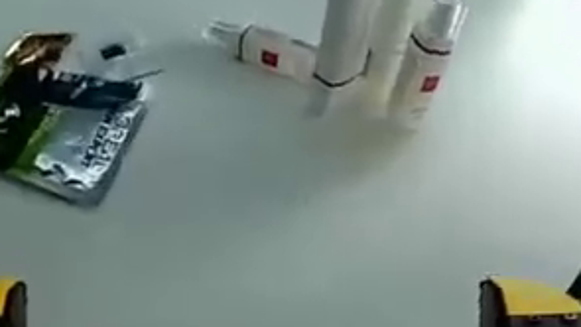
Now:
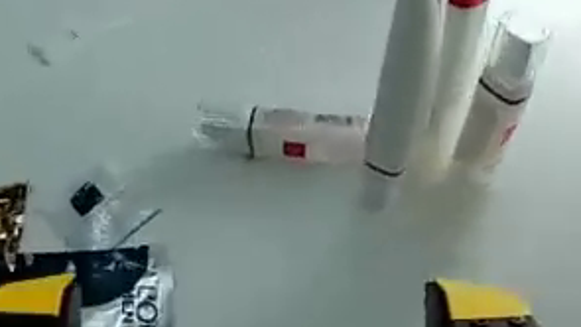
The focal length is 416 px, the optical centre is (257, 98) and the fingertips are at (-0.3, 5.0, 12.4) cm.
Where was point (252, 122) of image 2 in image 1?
[245, 33]
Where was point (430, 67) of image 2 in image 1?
[360, 7]
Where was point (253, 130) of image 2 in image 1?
[244, 39]
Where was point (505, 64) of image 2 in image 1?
[429, 22]
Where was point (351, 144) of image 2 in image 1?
[312, 67]
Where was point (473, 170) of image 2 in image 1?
[402, 110]
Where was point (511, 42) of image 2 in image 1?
[435, 5]
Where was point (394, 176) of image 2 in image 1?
[332, 87]
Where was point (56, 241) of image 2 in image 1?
[80, 69]
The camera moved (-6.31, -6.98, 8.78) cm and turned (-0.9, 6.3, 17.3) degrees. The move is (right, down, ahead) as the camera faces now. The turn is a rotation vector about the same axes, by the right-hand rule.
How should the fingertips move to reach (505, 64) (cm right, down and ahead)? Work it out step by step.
Same point in image 1: (429, 22)
Lens distortion: too large to triangulate
Estimated depth ~ 19.2 cm
Right of the camera ~ 13.1 cm
Down from the camera ~ -1.8 cm
Offset = (right, down, depth) - fingertips = (13.1, -1.8, 19.2) - (-0.3, 5.0, 12.4) = (13.4, -6.8, 6.8) cm
Would closing now pinch that exact spot? no
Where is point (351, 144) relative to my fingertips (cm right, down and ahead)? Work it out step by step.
Same point in image 1: (312, 67)
Lens distortion: small
Corrected for the turn = (312, 67) rotated by (0.9, -6.3, -17.3) degrees = (254, 53)
Parallax in x = 254 - 351 = -97 px
Pixels from centre = 254 - 257 = -3 px
Depth = (focal length * move right - pixels from centre * move ahead) / parallax = (416 * (-6.31) - (-3) * 8.78) / (-97) = (-2624.96 - (-26.34)) / (-97) = -2598.62 / (-97) = 26.8 cm
Right of the camera ~ 6.2 cm
Down from the camera ~ 3.0 cm
Offset = (right, down, depth) - fingertips = (6.2, 3.0, 26.8) - (-0.3, 5.0, 12.4) = (6.5, -2.0, 14.4) cm
Would closing now pinch that exact spot? no
